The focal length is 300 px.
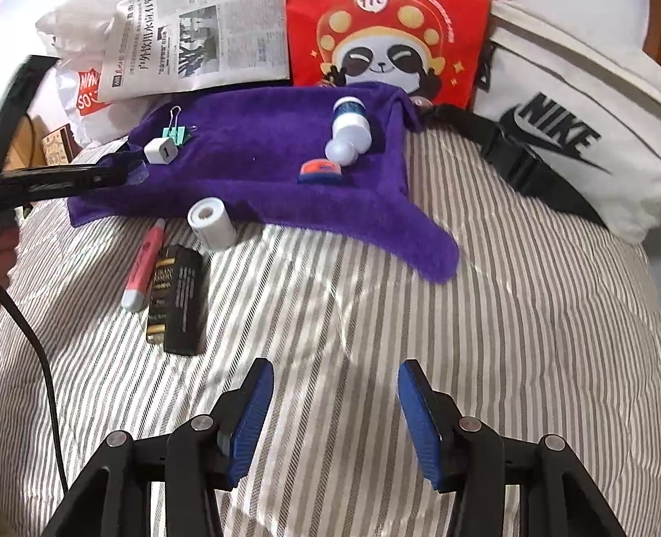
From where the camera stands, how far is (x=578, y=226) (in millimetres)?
226

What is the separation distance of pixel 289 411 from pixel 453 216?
19.0 cm

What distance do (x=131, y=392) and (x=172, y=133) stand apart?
0.306 meters

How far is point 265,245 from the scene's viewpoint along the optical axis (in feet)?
0.708

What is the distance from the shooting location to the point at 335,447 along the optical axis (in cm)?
13.4

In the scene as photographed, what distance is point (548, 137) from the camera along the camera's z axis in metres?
0.233

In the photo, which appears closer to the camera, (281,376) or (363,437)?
(363,437)

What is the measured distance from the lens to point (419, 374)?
99 mm

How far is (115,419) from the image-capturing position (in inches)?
5.46

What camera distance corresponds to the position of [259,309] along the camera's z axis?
185 mm

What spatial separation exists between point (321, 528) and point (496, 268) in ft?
0.664

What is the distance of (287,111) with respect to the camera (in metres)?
0.331

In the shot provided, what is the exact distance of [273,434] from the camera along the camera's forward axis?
0.139 m

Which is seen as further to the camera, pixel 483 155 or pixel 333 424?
pixel 483 155

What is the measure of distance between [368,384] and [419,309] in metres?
0.057

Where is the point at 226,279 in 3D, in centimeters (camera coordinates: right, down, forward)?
(-7.2, 0.7, 20.0)

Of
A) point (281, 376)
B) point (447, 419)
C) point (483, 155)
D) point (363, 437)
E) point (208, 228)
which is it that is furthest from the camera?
point (483, 155)

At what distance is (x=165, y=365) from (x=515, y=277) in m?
0.250

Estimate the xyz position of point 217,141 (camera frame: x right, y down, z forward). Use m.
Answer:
(-0.131, -0.149, 0.310)

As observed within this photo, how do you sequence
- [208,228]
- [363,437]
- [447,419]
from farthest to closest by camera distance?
[208,228]
[363,437]
[447,419]

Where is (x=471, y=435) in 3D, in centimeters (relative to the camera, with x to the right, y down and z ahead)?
(3.8, 4.5, 6.6)

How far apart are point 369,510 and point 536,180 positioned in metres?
0.297
